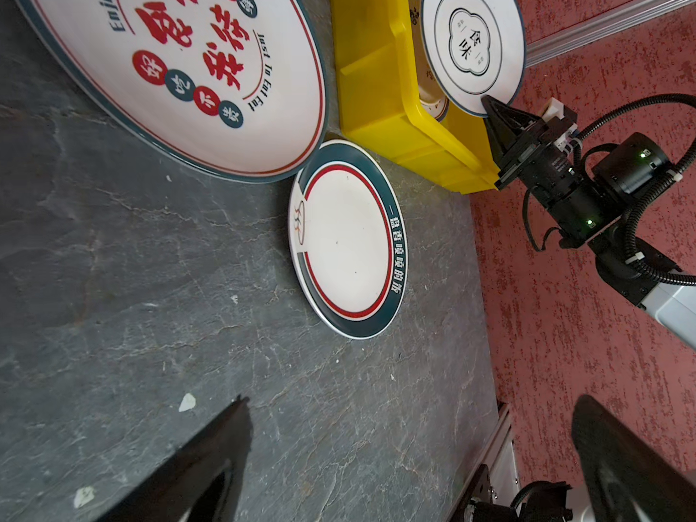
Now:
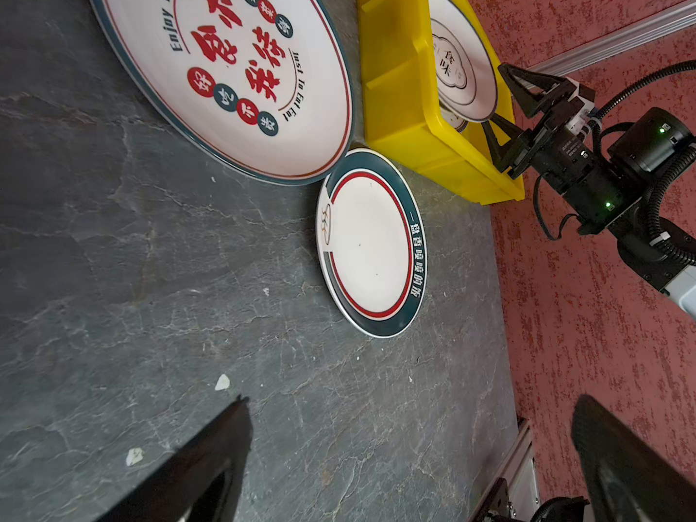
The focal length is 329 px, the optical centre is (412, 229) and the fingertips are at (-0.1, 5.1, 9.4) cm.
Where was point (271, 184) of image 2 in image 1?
[236, 182]
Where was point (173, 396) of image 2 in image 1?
[129, 424]
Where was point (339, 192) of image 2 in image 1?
[313, 187]
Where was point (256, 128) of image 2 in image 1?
[217, 119]
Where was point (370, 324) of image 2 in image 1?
[349, 325]
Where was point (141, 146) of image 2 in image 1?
[78, 143]
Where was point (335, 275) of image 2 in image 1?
[311, 277]
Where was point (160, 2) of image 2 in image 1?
out of view
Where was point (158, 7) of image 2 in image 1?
out of view
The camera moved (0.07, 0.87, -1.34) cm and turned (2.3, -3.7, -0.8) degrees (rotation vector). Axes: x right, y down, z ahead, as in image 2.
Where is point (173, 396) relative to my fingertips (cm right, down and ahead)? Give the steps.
In image 1: (129, 424)
Lens distortion: small
With the camera's turn undone = (129, 424) rotated by (-2.3, 3.7, 0.8) degrees = (155, 428)
Disparity in y = 428 − 396 = 32 px
Pixels from centre = 428 − 229 = 199 px
Depth = (focal length × move down − pixels from centre × move ahead) / disparity = (329 × 0.87 − 199 × (-1.34)) / 32 = (286.23 − (-266.66)) / 32 = 552.89 / 32 = 17.3 cm
Right of the camera ≈ -12.7 cm
Down from the camera ≈ 8.3 cm
Offset = (right, down, depth) − fingertips = (-12.7, 8.3, 17.3) − (-0.1, 5.1, 9.4) = (-12.6, 3.2, 7.9) cm
Would closing now pinch that exact spot? no
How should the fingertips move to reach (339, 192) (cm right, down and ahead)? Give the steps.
In image 1: (313, 187)
Lens distortion: small
With the camera's turn undone = (313, 187) rotated by (-2.3, 3.7, 0.8) degrees = (337, 200)
Disparity in y = 200 − 192 = 8 px, too small to triangulate
Estimated depth ≈ 31.2 cm
Right of the camera ≈ -6.9 cm
Down from the camera ≈ -3.3 cm
Offset = (right, down, depth) − fingertips = (-6.9, -3.3, 31.2) − (-0.1, 5.1, 9.4) = (-6.8, -8.4, 21.8) cm
Would closing now pinch that exact spot? no
